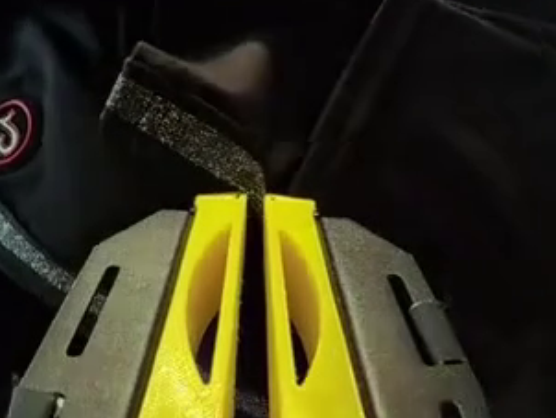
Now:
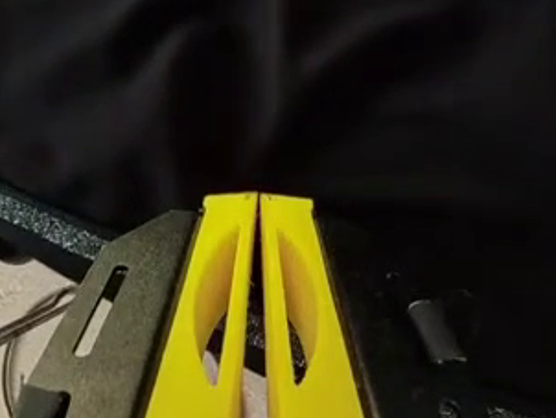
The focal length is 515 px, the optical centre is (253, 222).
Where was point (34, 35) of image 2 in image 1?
out of view
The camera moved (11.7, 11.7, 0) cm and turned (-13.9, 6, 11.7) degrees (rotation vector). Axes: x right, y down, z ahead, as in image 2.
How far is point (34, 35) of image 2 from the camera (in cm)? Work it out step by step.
Same point in image 1: out of view, so can't triangulate
Depth ≈ 21.1 cm
